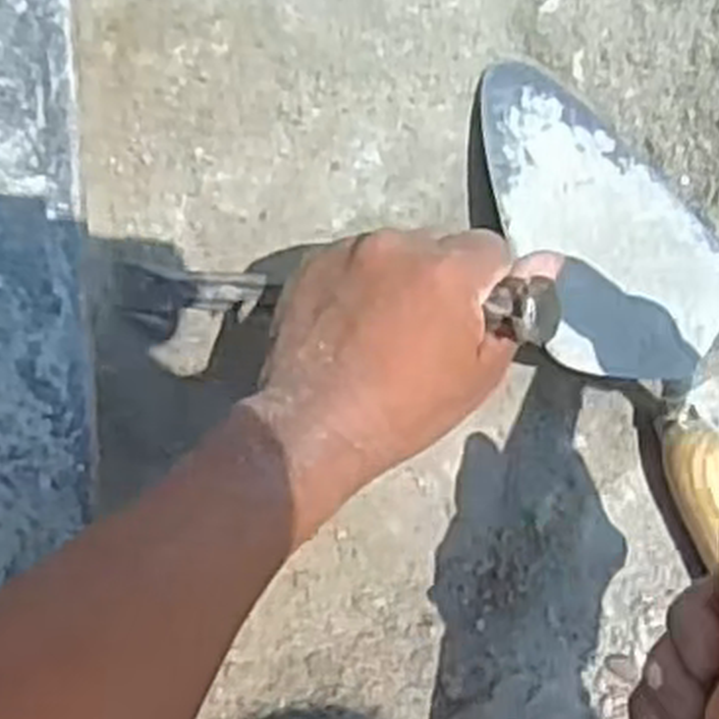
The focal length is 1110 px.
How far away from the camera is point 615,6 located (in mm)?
520

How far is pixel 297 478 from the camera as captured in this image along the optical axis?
374 millimetres

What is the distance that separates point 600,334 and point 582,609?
0.14 metres

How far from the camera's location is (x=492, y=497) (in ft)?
1.76

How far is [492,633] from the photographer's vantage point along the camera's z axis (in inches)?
20.88

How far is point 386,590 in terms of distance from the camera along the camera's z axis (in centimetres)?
54.4

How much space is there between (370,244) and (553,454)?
17.2 cm

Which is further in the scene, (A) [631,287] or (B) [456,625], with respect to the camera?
(B) [456,625]

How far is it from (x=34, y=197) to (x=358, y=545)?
221 mm

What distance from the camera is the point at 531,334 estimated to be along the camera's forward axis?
39.7cm

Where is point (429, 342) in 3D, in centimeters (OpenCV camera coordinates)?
(2.5, -0.6, 39.7)

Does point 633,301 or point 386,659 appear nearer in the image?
point 633,301

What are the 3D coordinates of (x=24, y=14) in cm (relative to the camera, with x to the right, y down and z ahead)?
(-12.7, -13.2, 44.8)

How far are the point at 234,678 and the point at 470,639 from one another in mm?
119

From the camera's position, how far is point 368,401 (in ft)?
1.30

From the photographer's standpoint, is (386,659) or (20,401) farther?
(386,659)

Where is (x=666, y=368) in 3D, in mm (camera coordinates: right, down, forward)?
(133, 4, 472)

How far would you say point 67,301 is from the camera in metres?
0.45

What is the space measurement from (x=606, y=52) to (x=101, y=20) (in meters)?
0.24

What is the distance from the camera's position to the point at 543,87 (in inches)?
20.59

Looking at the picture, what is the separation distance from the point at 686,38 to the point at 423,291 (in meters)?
0.22
